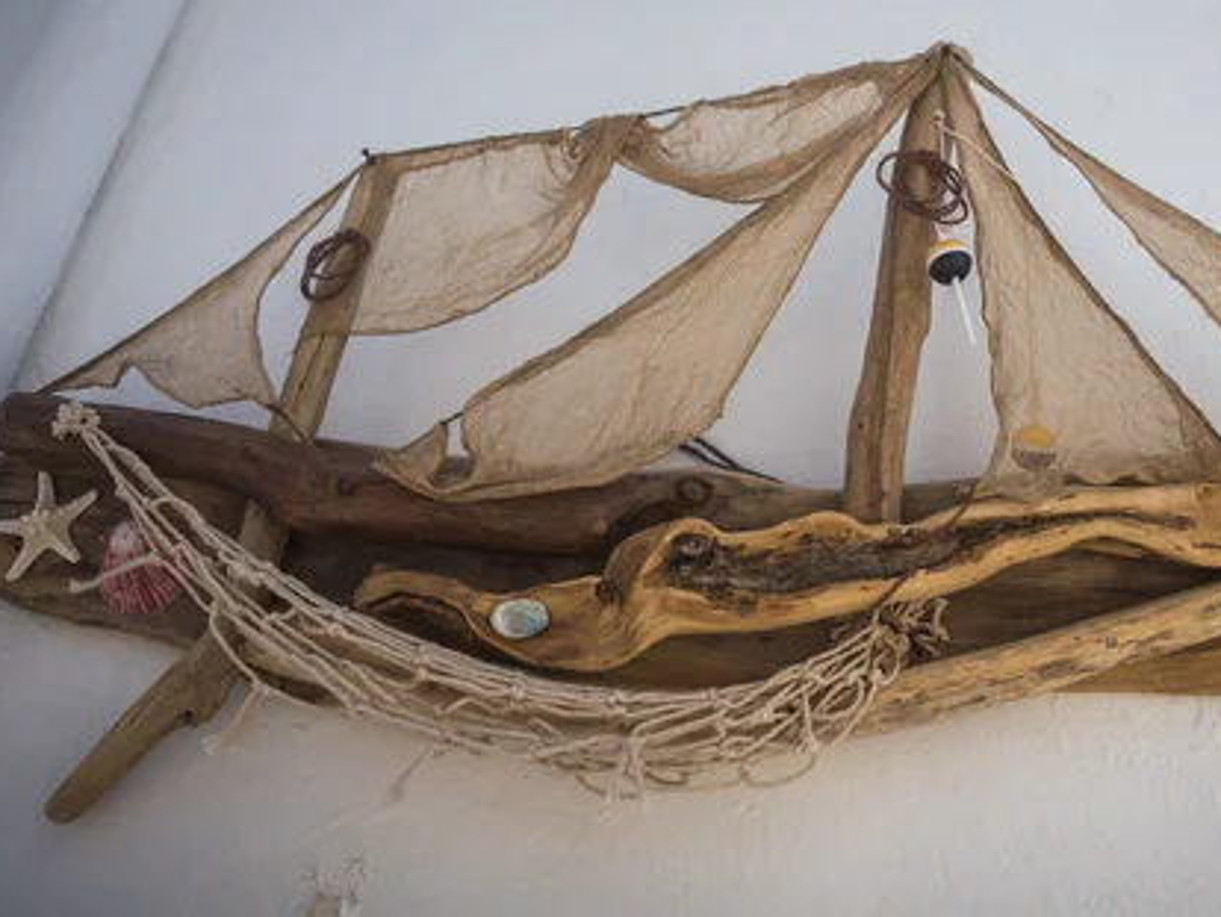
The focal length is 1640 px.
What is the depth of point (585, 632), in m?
0.844
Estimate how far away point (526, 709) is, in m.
0.830
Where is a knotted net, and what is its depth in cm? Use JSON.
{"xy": [502, 694], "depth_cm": 82.5}
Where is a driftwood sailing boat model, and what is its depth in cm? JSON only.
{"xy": [721, 555], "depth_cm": 83.8}
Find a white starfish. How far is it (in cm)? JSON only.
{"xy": [45, 529], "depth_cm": 92.5}
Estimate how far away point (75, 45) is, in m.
1.245
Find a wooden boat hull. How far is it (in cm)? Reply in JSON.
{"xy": [611, 514], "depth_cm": 88.4}
